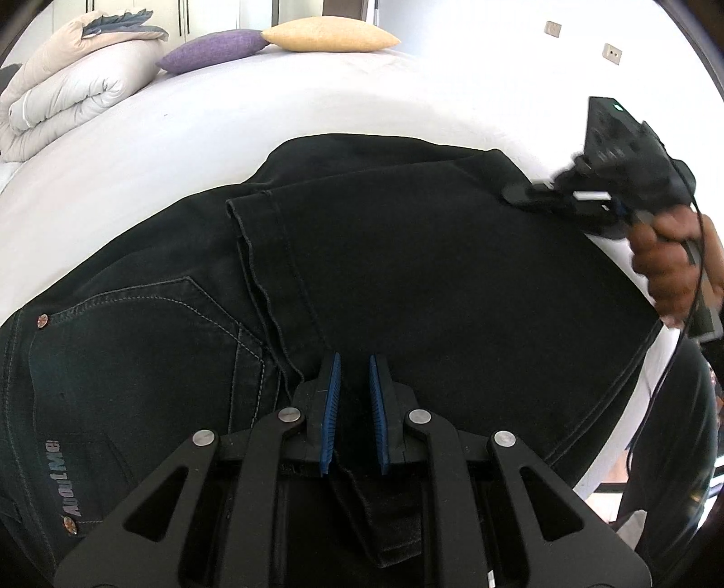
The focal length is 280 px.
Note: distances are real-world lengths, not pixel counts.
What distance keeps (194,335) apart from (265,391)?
53mm

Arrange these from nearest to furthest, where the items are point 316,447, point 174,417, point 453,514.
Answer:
point 453,514 → point 316,447 → point 174,417

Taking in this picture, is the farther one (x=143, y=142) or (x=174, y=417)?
(x=143, y=142)

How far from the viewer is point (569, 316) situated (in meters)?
0.155

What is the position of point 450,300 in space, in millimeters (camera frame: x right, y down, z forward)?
(50, 3, 152)

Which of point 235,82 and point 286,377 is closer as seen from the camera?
point 286,377

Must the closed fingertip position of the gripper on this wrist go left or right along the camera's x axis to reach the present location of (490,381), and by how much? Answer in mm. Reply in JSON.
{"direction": "right", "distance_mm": 67}

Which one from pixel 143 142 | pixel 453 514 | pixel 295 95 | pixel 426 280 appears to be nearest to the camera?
pixel 453 514

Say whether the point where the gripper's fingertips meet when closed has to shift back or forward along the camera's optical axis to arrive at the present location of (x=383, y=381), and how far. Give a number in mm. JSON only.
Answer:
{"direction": "back", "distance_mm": 32}

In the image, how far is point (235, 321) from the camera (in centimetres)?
14.1

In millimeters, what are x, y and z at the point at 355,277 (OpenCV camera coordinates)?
(-3, -9, 152)

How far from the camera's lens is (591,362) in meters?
0.139

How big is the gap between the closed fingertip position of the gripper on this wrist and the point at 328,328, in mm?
26

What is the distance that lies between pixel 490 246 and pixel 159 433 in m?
0.228

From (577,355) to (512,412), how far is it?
0.070 meters

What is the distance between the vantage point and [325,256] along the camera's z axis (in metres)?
0.155

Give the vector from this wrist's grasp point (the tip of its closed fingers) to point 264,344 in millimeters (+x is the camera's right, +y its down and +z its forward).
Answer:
(-49, -9, 6)

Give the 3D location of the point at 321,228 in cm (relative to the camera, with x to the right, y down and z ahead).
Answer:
(-2.3, -3.9, 16.1)

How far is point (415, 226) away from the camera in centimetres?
16.9

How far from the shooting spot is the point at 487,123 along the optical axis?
334 mm

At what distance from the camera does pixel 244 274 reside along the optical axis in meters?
0.149

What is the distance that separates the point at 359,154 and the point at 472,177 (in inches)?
3.53

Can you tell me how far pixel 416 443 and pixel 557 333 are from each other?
0.136 metres

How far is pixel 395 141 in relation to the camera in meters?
0.209

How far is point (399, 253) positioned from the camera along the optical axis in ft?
0.526

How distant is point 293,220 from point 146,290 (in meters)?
0.108

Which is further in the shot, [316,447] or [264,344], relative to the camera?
[264,344]
